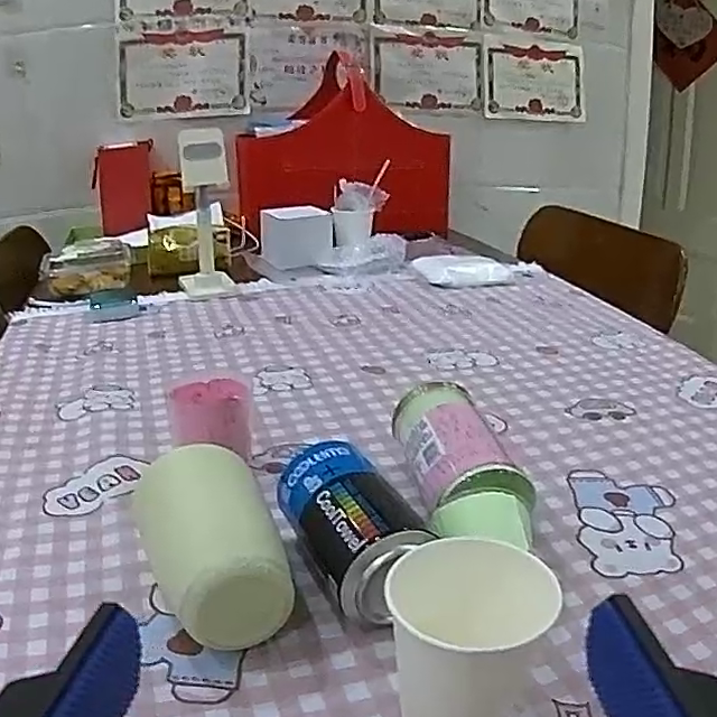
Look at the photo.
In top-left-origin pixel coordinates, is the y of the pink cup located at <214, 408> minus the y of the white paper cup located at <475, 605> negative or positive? negative
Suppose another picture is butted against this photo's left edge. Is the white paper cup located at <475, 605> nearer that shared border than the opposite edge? no
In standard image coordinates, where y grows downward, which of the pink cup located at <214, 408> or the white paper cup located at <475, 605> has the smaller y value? the pink cup
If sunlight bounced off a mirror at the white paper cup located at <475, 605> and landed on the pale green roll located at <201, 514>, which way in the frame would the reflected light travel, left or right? left
